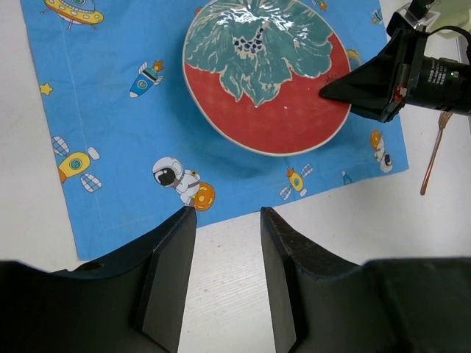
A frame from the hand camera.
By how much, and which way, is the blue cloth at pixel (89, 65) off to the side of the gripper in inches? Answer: 6 inches left
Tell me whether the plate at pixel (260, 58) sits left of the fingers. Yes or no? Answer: No
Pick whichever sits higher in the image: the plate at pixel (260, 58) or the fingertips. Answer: The plate at pixel (260, 58)
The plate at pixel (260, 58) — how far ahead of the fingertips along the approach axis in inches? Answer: 10 inches
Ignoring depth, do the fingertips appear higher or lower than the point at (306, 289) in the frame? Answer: Higher
